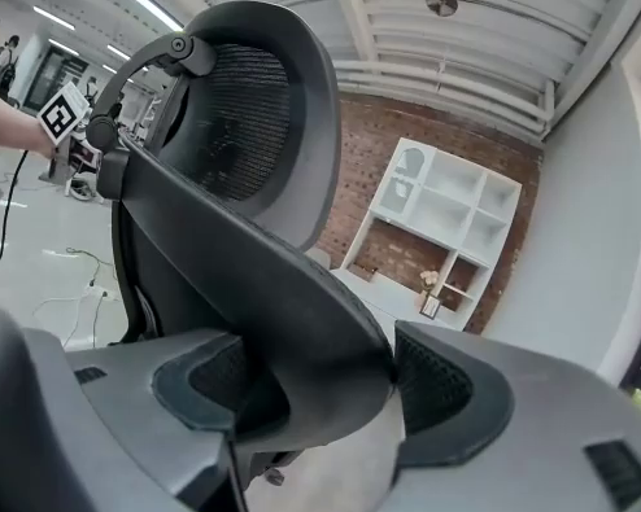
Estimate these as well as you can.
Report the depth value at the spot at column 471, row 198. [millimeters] 1228 millimeters
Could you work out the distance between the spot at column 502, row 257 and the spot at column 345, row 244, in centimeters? 141.6 centimeters
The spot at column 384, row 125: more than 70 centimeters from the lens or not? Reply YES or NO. YES
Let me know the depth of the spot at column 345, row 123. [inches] 70.8 inches
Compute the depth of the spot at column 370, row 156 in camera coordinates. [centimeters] 171.9 centimeters
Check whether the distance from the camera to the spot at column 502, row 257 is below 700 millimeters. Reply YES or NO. NO
